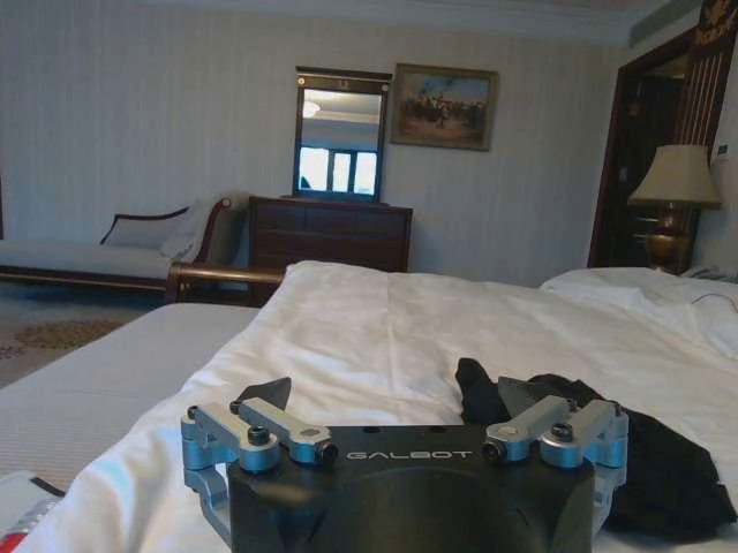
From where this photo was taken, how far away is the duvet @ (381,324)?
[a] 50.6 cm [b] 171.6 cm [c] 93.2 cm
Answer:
[c] 93.2 cm
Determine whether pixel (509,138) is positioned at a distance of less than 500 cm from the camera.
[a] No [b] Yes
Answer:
[b] Yes
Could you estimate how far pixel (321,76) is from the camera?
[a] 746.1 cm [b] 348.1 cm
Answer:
[b] 348.1 cm
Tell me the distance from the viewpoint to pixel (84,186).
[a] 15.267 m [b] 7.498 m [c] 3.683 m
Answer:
[c] 3.683 m
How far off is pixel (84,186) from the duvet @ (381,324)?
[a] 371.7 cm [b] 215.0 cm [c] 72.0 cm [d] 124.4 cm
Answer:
[a] 371.7 cm
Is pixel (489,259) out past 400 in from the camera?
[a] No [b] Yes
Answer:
[a] No
